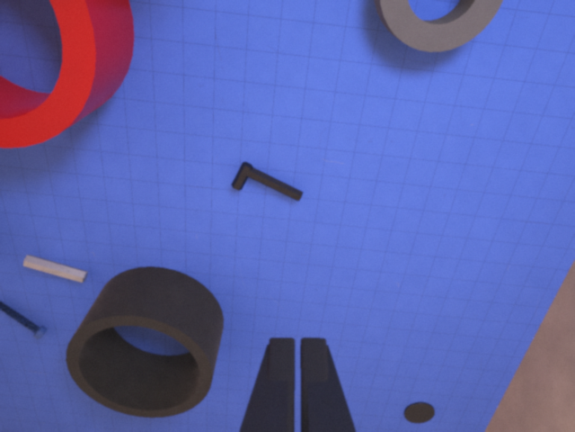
What distance is the bolt at x=23, y=320 from the camera at in inches? 12.3 in
Can you tell how far the coin at x=419, y=412 is from the camera in inches? 14.0 in
In this photo, does the point at x=396, y=174 lie less than 20 in from the point the shot was taken from? Yes
camera distance: the point at x=544, y=246 less than the point at x=94, y=12? No
